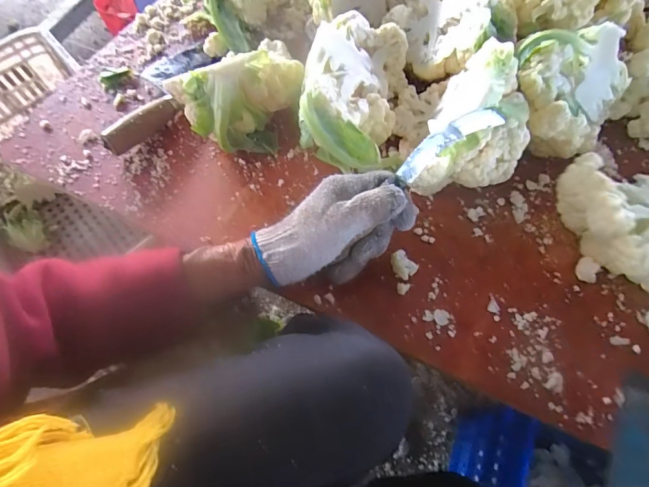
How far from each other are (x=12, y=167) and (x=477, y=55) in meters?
0.878

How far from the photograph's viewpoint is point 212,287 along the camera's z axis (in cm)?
34.7

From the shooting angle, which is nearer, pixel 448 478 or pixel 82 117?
pixel 448 478

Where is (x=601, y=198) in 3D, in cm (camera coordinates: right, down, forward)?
(23.5, -3.8, 34.7)

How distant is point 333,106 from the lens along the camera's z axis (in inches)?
14.22

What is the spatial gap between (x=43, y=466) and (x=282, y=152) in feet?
1.198

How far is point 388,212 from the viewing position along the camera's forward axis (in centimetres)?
31.7

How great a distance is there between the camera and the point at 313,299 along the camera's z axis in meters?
0.372

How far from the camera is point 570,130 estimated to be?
374mm

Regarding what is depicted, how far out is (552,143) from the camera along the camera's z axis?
396mm

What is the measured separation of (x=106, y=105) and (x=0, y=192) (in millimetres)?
536

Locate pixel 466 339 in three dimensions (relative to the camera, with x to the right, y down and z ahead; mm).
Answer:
(123, 84, 355)

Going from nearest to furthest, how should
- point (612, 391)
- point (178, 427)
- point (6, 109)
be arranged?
point (178, 427), point (612, 391), point (6, 109)

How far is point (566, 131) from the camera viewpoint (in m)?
0.376

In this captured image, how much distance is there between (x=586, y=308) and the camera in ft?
1.204

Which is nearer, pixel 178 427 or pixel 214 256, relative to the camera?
pixel 178 427

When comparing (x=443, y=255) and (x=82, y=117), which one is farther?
(x=82, y=117)

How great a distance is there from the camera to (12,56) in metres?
0.698

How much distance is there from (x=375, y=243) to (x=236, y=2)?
0.368m

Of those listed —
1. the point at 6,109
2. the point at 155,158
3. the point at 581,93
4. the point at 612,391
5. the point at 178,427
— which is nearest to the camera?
the point at 178,427

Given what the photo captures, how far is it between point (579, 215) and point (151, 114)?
17.90 inches

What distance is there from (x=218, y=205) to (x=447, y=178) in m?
0.233

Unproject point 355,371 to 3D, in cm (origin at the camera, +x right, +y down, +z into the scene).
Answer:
(1.9, 8.0, 25.7)
